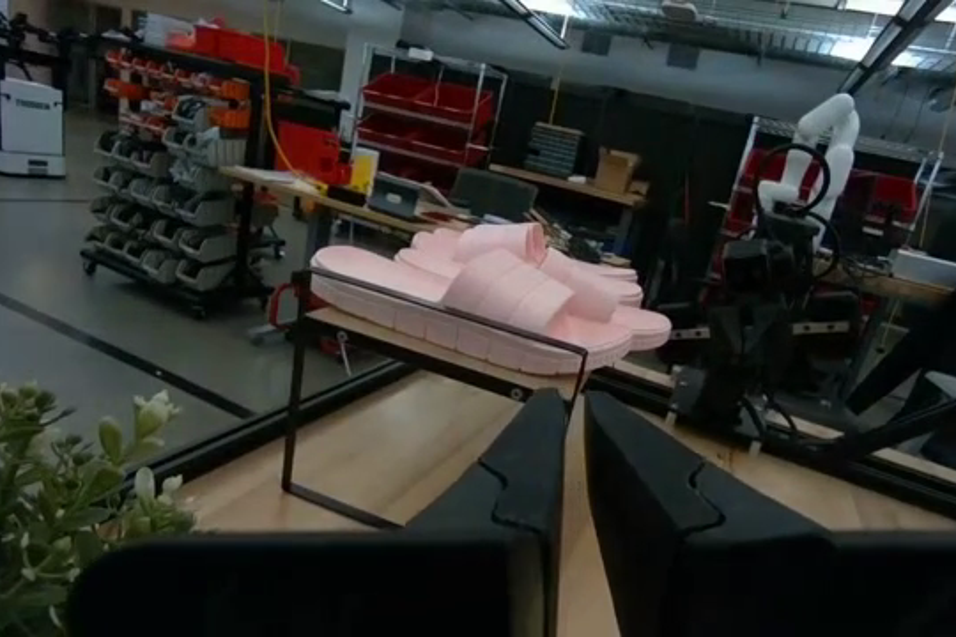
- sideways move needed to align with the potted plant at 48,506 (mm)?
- Left by 126 mm.
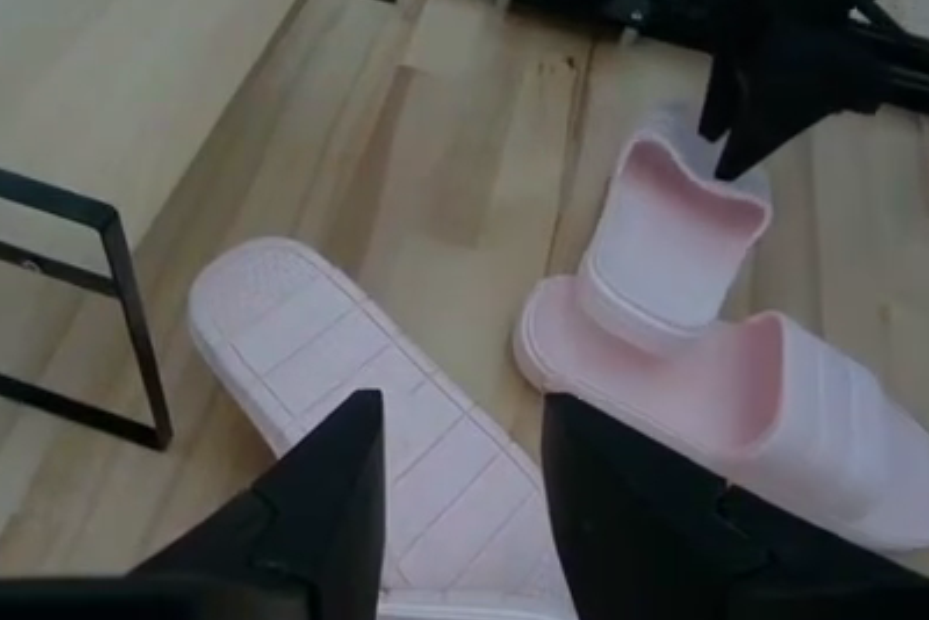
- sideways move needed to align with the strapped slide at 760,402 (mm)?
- Right by 180 mm.
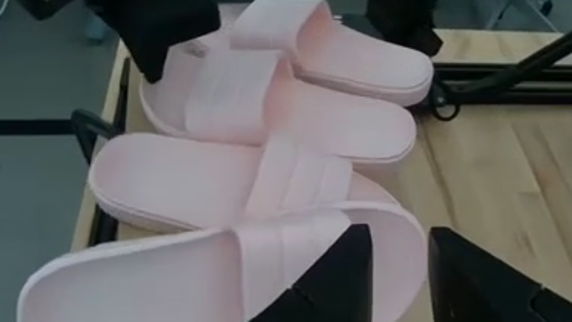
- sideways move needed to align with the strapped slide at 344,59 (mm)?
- Left by 24 mm.
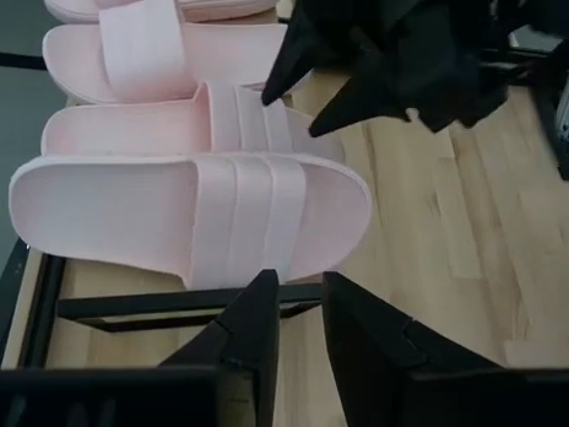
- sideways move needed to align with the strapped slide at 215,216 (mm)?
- Left by 46 mm.
